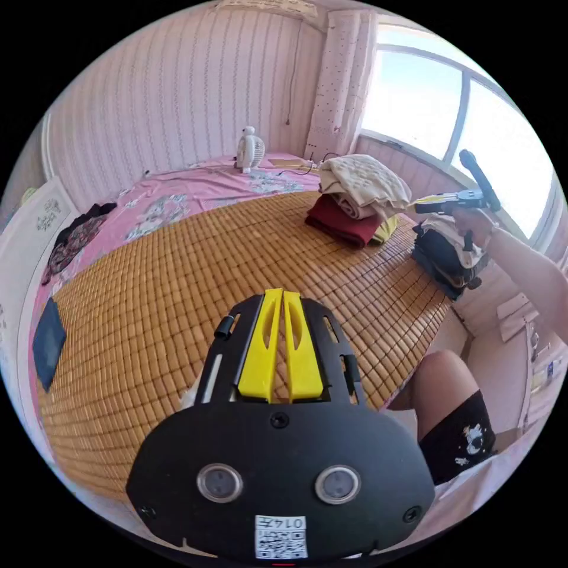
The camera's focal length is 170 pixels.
Question: Is point (x=393, y=331) at less than 200mm from the camera? Return JSON.
Answer: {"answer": false}

Question: Please compute the straight-line distance between point (x=179, y=172) and point (x=393, y=331). In millimetres, please. Return JSON.
Answer: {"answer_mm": 1854}

Question: Let me know the depth of point (x=334, y=165). In millimetres, please. Return JSON.
Answer: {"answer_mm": 555}

